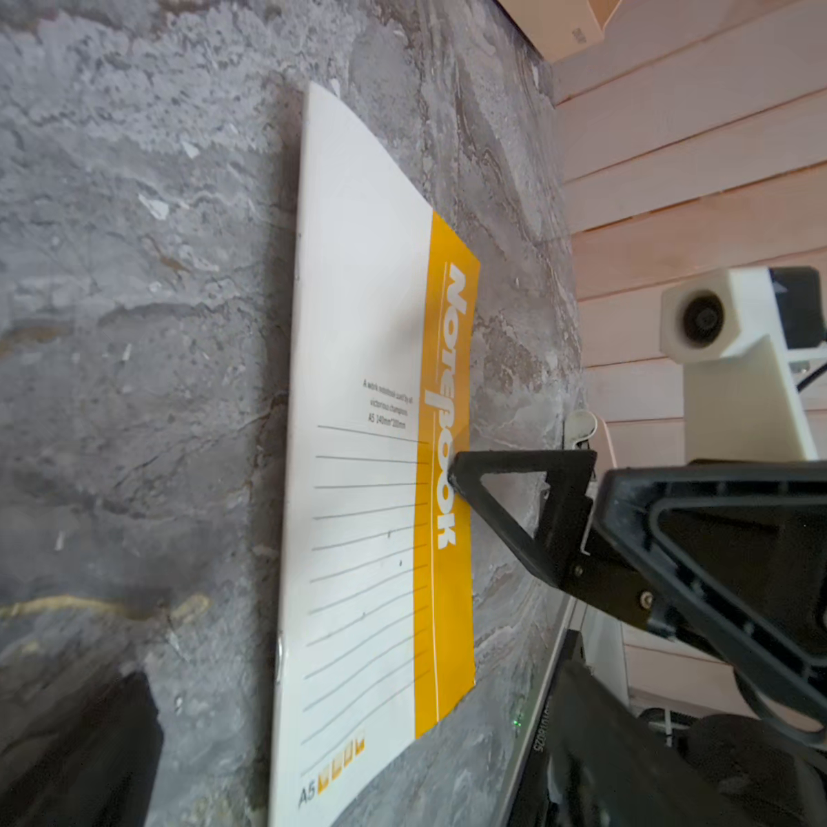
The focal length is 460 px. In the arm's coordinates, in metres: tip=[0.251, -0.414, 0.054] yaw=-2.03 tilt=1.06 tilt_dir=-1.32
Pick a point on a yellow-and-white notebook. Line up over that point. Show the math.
Yellow-and-white notebook: pixel (378, 667)
Where the gripper would land: (234, 648)
Gap right in the picture: about 0.063 m
Gap up in the picture: about -0.020 m
Picture right, in the arm's axes = (cos(yaw), sin(yaw)) = (cos(-2.03), sin(-2.03)) = (-0.443, -0.896)
Picture up, in the arm's axes = (-sin(yaw), cos(yaw)) = (0.896, -0.443)
Move = gap right * picture right + gap up * picture up = 0.063 * (-0.443, -0.896) + (-0.020) * (0.896, -0.443) = (-0.046, -0.048) m
Goal = tip + move = (0.251, -0.414) + (-0.046, -0.048) = (0.205, -0.462) m
Length of the move = sqrt((-0.046)^2 + (-0.048)^2) = 0.066 m
Lined up to begin with (within 0.02 m)? 0.066 >= 0.02, so no
